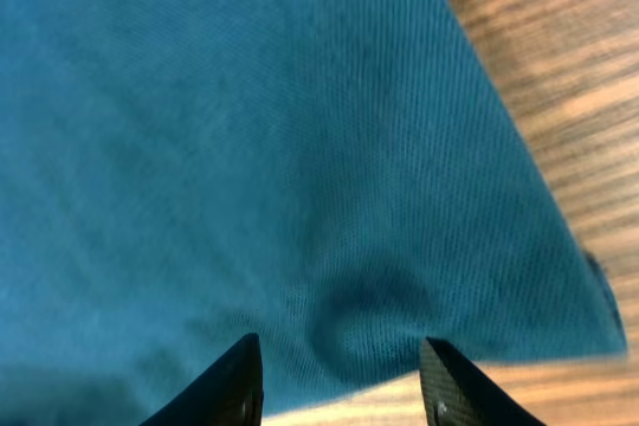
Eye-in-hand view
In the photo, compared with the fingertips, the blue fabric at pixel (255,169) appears higher.
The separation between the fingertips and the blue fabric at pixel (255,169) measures 51 millimetres.
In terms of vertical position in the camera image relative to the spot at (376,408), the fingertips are further up.
